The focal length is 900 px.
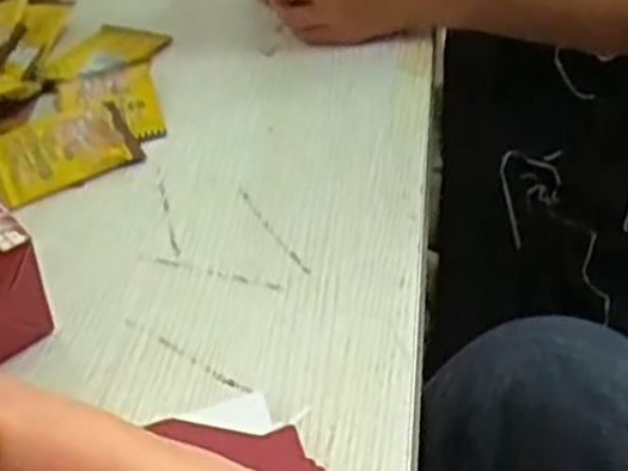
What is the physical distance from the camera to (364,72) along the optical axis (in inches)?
24.47

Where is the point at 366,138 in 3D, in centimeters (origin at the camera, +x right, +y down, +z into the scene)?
(3.2, -6.0, 55.3)

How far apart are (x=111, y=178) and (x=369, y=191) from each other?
0.161m

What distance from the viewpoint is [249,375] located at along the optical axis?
1.302 ft

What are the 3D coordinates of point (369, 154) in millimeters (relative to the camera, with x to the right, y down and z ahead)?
(33, -48, 537)

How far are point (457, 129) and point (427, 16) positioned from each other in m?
0.138

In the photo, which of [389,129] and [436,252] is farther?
[436,252]

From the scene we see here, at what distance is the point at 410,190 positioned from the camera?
0.496 m

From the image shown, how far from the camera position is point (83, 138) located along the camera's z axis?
57.1 cm

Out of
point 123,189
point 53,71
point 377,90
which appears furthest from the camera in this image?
point 53,71

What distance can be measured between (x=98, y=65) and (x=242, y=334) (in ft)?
1.063

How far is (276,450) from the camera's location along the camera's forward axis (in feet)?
1.147

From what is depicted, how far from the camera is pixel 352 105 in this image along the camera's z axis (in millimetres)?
584

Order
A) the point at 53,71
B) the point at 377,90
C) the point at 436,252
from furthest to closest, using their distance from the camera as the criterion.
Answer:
the point at 436,252 → the point at 53,71 → the point at 377,90

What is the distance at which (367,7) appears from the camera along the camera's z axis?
2.082ft

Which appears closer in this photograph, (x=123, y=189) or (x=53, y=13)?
(x=123, y=189)

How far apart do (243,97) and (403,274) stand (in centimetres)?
22.7

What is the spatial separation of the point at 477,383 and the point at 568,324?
50 millimetres

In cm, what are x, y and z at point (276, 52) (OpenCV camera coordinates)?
(-2.7, -13.6, 66.4)

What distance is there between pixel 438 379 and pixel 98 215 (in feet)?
0.712

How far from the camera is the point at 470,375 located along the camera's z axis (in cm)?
41.9

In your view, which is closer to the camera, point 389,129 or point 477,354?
point 477,354

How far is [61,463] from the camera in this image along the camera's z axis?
14.5 cm
